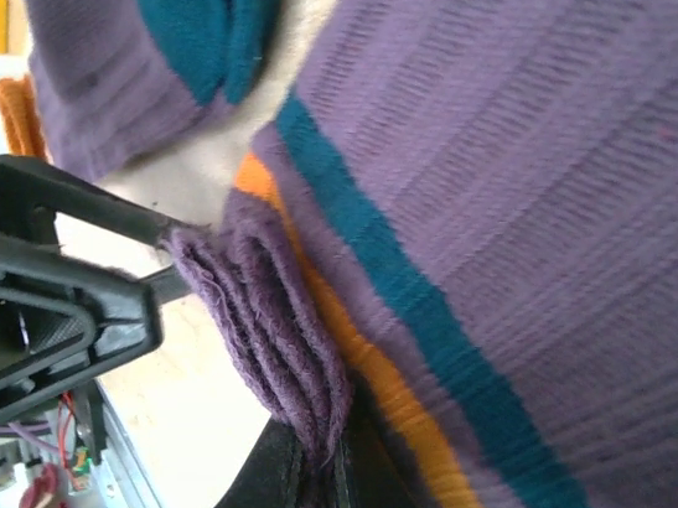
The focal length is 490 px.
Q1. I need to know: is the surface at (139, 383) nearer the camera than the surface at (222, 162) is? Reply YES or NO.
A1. NO

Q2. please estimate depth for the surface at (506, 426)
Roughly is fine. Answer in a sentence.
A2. As far as I can tell, the surface at (506, 426) is 8 centimetres from the camera.

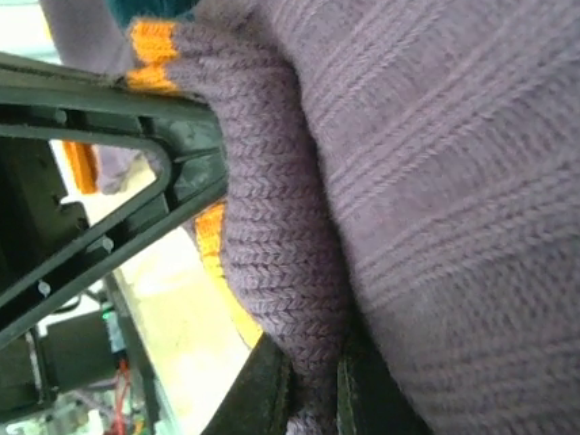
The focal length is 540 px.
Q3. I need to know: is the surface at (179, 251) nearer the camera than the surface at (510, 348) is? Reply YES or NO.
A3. NO

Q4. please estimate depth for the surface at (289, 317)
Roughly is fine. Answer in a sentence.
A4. As far as I can tell, the surface at (289, 317) is 8 centimetres from the camera.

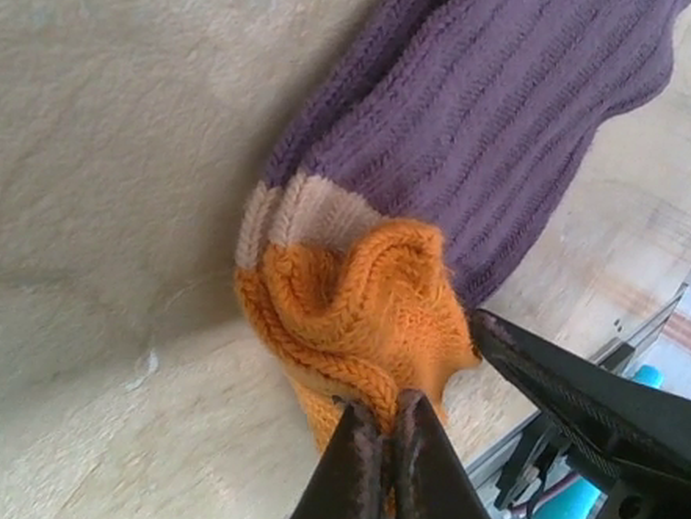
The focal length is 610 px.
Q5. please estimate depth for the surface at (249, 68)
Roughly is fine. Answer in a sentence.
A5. As far as I can tell, the surface at (249, 68) is 8 centimetres from the camera.

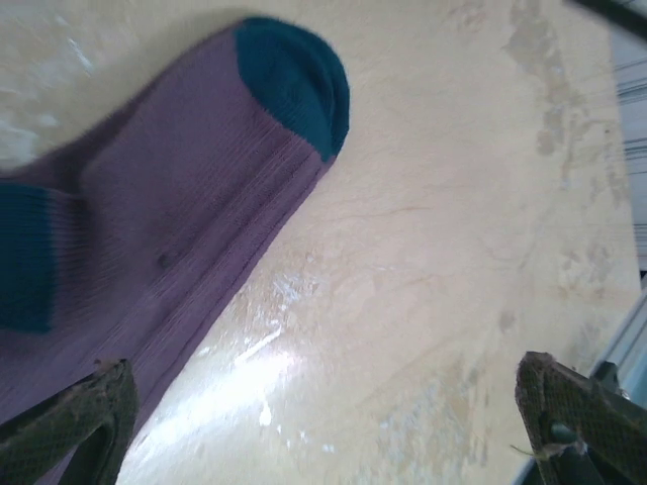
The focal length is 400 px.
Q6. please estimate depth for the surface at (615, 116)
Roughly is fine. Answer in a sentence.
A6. As far as I can tell, the surface at (615, 116) is 45 centimetres from the camera.

